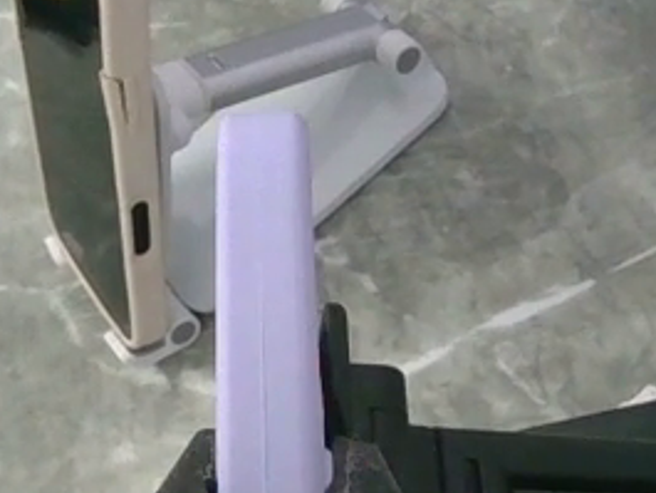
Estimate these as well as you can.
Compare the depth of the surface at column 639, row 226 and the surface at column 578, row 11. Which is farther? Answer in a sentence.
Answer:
My answer is the surface at column 578, row 11.
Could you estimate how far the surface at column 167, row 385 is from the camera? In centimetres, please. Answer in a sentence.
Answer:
That's 34.1 cm.
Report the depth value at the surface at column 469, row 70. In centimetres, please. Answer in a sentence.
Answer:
That's 35.4 cm.
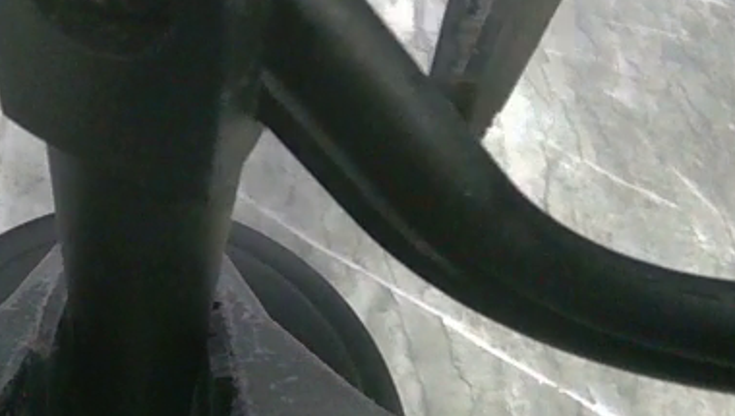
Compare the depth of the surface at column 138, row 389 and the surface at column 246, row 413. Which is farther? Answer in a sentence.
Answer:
My answer is the surface at column 138, row 389.
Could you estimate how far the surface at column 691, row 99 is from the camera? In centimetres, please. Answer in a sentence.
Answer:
That's 30.4 cm.
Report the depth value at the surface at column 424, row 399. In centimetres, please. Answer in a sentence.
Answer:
That's 21.0 cm.
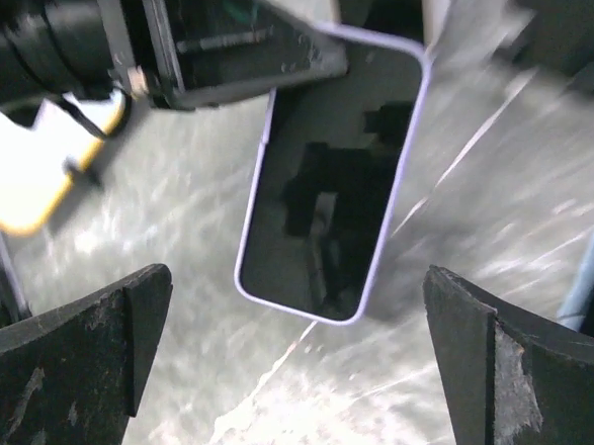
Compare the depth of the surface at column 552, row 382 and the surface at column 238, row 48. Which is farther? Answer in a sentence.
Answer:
My answer is the surface at column 238, row 48.
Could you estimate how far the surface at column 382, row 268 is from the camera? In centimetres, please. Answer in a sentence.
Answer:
That's 28.4 cm.
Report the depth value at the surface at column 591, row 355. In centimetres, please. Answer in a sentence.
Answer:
That's 6.9 cm.
